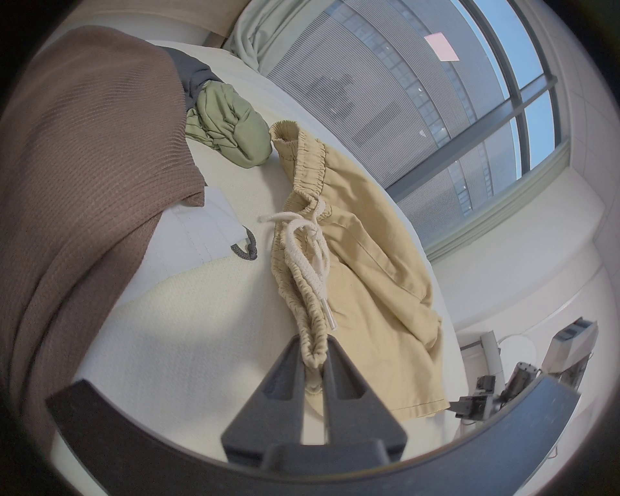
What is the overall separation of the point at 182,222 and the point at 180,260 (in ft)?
0.07

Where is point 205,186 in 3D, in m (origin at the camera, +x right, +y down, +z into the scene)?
(-0.085, -0.050, 0.116)

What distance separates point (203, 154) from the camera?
137 millimetres

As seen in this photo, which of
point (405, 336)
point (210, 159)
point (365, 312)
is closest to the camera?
point (210, 159)

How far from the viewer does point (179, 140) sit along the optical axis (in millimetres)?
86

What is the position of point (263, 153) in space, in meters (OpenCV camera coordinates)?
(-0.055, -0.111, 0.174)

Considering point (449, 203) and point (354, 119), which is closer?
point (354, 119)

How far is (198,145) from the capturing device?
137mm

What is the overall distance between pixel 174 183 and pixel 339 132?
127.6cm

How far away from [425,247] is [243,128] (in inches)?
74.40

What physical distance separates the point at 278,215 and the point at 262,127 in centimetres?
11.9

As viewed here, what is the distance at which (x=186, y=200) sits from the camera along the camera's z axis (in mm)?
84

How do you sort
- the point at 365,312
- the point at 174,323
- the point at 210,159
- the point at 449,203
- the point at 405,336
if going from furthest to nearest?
the point at 449,203 → the point at 405,336 → the point at 365,312 → the point at 210,159 → the point at 174,323

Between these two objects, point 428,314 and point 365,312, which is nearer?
point 365,312

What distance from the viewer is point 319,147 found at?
154mm

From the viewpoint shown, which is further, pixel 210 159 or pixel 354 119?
pixel 354 119

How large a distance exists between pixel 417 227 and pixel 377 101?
122.5 cm

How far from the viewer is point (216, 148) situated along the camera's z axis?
15.1 centimetres

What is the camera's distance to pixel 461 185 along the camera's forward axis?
117.0 cm

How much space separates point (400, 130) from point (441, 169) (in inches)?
17.39

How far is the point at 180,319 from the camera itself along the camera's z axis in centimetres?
7.0

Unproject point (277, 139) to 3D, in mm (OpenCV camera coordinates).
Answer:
(-40, -129, 173)

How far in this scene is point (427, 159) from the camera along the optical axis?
112.0 cm
